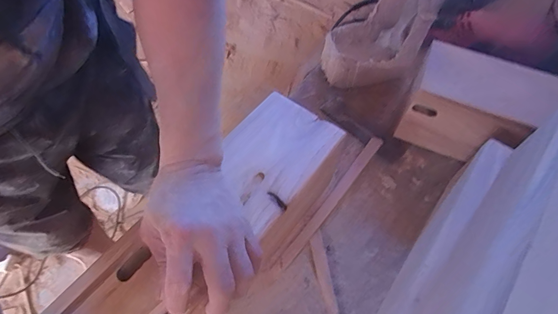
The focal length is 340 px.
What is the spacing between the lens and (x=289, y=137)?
16.81 inches

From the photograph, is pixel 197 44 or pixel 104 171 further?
pixel 104 171

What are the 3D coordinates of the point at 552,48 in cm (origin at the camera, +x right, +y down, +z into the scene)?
(49.6, -19.7, 62.0)

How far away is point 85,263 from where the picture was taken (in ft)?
3.636

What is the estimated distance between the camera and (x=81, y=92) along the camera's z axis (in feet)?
1.565

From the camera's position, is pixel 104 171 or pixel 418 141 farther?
pixel 104 171

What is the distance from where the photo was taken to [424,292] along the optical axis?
331 mm

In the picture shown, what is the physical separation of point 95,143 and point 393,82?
0.539 m

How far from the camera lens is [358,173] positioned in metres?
0.535

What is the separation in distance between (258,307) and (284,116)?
0.243 meters

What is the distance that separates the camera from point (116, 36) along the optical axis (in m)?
0.489

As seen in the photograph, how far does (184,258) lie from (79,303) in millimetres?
126

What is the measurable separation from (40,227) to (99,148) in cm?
21.1

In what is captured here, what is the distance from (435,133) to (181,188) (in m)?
0.402

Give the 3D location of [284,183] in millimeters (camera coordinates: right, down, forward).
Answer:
(7, 30, 389)

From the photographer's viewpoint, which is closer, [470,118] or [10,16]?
[10,16]

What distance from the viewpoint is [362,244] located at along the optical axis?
478 mm

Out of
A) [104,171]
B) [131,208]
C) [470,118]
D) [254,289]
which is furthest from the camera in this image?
[131,208]

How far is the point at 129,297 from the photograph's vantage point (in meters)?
0.319

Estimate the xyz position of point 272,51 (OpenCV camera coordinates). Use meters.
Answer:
(-0.035, -0.542, 1.747)

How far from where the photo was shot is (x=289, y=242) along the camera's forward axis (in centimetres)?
46.5

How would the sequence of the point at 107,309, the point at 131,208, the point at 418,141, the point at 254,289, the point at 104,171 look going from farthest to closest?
1. the point at 131,208
2. the point at 104,171
3. the point at 418,141
4. the point at 254,289
5. the point at 107,309

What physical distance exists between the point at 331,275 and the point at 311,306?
0.156 feet
